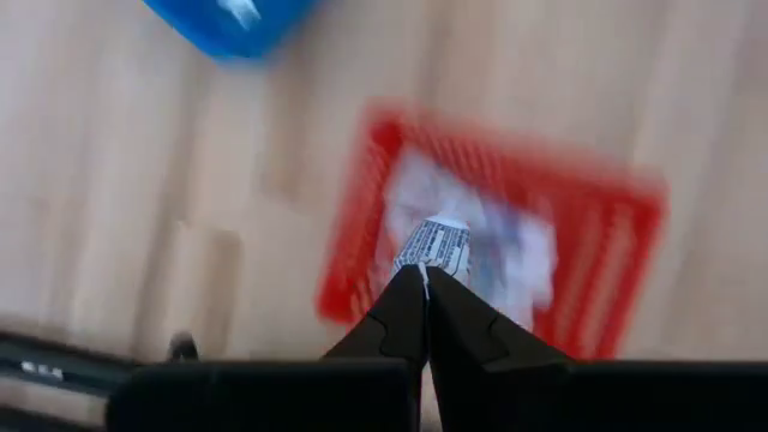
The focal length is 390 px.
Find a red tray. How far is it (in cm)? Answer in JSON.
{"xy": [600, 240], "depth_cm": 23.9}
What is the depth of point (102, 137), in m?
0.258
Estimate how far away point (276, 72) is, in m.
0.250
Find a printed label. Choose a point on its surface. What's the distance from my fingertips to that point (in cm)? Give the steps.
Where the fingertips would meet: at (423, 287), depth ~ 11.0 cm
Printed label: at (437, 244), depth ~ 22.3 cm
Ahead = object depth - fingertip depth = 22.3 - 11.0 = 11.3 cm
Right of the fingertips ~ 1.9 cm
Down from the fingertips ~ -0.5 cm
Total distance = sqrt(ahead**2 + right**2 + down**2) = sqrt(11.3**2 + 1.9**2 + (-0.5)**2) = 11.5 cm
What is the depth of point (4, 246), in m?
0.265
